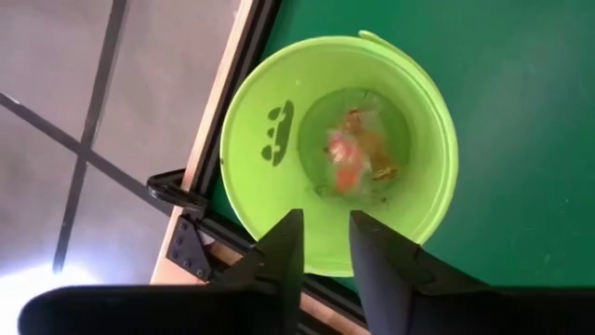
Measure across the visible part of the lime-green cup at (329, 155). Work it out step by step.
Physical size ≈ 14.6 cm
Opposite edges: (230, 201), (444, 104)
Size in the image = √((444 - 230)² + (201 - 104)²) = 235 px
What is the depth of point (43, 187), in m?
1.669
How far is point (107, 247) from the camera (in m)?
1.610
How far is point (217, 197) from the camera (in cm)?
33.9
